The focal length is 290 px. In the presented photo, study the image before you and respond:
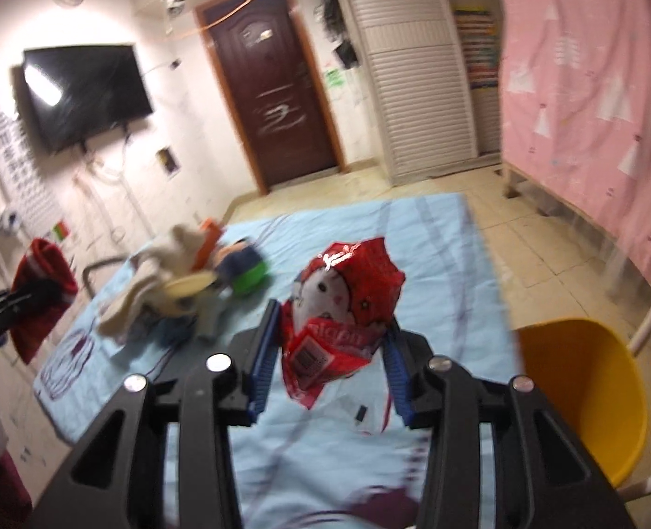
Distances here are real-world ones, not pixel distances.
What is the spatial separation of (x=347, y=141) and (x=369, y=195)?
29.46 inches

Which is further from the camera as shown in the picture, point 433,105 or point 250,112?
point 250,112

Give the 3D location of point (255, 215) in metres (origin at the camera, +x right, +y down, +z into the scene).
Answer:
(-0.624, -0.425, 2.460)

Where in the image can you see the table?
[435, 246]

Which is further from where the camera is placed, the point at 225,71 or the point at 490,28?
the point at 225,71

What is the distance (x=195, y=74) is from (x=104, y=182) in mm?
1633

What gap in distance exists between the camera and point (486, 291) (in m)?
0.20

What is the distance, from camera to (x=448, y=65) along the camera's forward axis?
156.3 cm

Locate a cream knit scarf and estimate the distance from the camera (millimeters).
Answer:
(156, 275), 217 millimeters

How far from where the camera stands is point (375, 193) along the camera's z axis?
2.15m

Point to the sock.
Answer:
[48, 260]

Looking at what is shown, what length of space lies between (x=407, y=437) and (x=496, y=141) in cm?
253.6

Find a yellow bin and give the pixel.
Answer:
(588, 395)

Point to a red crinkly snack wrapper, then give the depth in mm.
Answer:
[342, 302], 96 mm

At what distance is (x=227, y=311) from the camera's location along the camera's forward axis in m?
0.28

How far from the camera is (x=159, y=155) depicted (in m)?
1.61

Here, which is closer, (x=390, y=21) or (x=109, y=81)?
(x=109, y=81)

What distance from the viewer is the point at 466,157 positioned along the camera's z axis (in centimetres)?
200.1

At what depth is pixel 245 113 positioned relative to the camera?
92.62 inches

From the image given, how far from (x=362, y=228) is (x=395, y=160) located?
6.288ft

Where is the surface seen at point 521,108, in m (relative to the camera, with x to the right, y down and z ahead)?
(1.071, -0.825, 1.115)

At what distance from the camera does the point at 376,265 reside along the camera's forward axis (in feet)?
0.33
